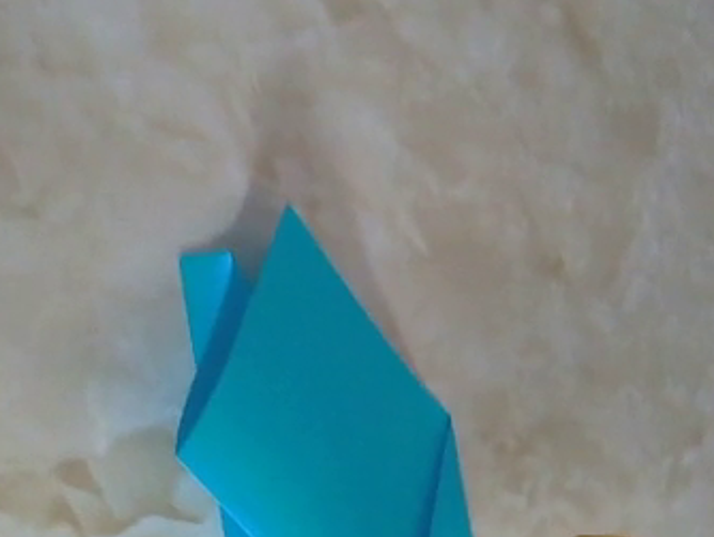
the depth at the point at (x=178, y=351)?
23.7 cm.
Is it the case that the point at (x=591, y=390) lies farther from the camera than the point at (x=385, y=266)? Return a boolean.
True
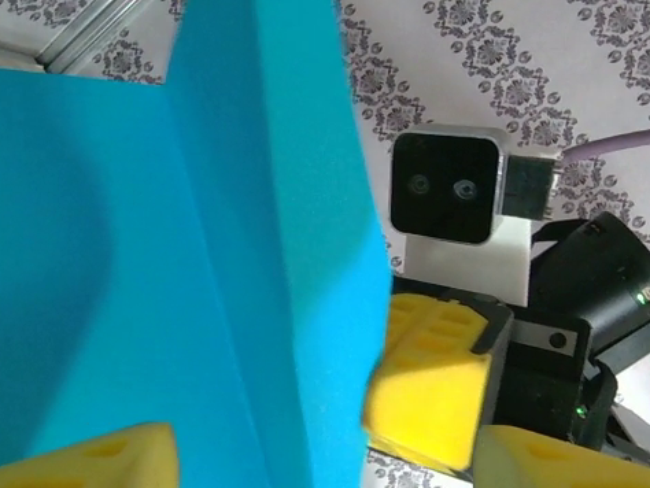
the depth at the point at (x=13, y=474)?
7.1 cm.
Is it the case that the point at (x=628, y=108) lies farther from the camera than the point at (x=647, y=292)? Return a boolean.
True
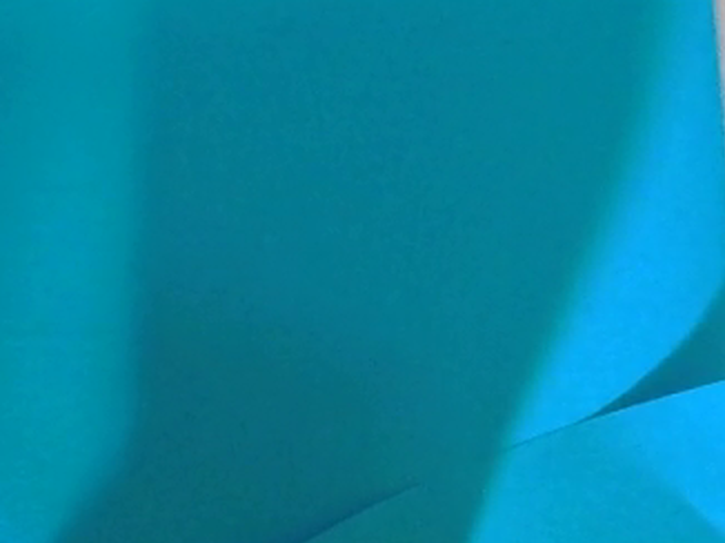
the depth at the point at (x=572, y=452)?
10.3 cm.
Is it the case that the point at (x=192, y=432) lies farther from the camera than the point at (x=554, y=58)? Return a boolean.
False
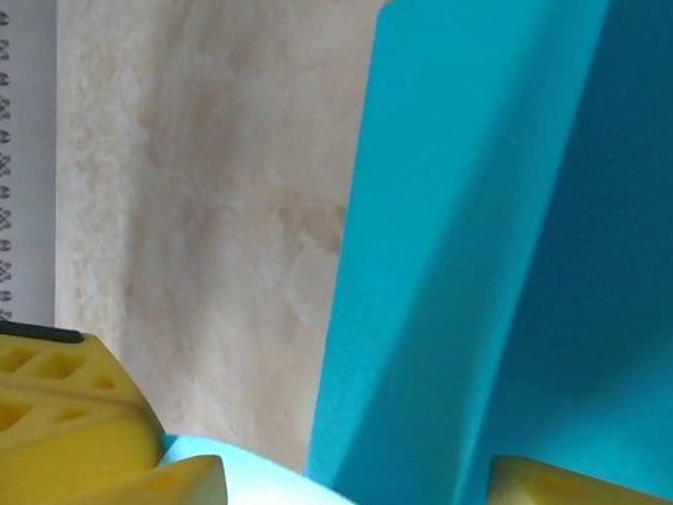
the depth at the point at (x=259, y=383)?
21.7 cm.
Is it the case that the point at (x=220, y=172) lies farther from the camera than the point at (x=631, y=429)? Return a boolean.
True
